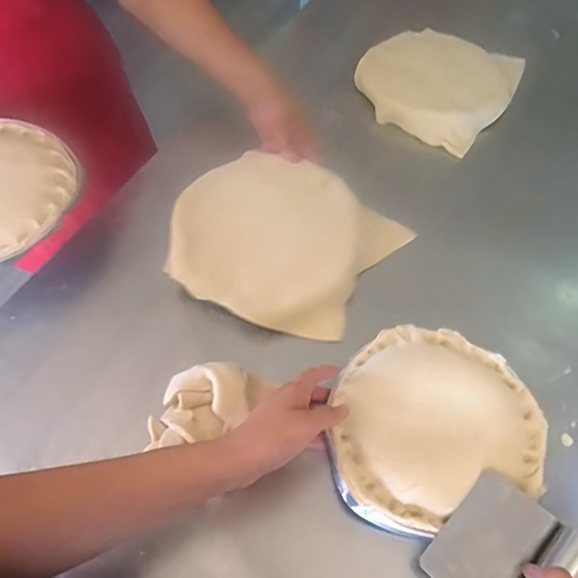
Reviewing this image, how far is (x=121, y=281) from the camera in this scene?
0.573 meters

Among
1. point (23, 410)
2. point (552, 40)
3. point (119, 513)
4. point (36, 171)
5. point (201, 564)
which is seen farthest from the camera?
point (552, 40)

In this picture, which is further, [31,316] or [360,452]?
[31,316]

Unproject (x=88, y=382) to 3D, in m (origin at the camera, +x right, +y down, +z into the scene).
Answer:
(-0.193, 0.090, 0.484)

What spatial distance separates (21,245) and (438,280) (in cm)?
45.7

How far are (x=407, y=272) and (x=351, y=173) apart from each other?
0.506 ft

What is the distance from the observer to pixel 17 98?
72.4 centimetres

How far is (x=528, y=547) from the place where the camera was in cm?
38.3

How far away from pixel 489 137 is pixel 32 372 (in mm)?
647

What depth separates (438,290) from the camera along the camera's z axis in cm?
58.1

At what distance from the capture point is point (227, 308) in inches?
20.65

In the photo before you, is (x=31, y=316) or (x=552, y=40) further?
(x=552, y=40)

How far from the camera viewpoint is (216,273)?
534 millimetres

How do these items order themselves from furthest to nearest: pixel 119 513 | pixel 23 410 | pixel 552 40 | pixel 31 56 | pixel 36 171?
pixel 552 40
pixel 31 56
pixel 36 171
pixel 23 410
pixel 119 513

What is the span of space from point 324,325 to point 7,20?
53.6 centimetres

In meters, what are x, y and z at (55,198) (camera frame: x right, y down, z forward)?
(-0.252, -0.097, 0.544)

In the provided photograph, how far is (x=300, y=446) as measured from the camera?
1.221 feet

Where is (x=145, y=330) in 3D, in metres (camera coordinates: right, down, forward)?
(-0.152, 0.044, 0.534)

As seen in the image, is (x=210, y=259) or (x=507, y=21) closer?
(x=210, y=259)

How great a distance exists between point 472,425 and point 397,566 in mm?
134

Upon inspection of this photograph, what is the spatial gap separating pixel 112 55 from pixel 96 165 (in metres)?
0.203

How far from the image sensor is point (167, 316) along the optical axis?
0.548 metres

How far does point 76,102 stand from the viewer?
78.7 centimetres
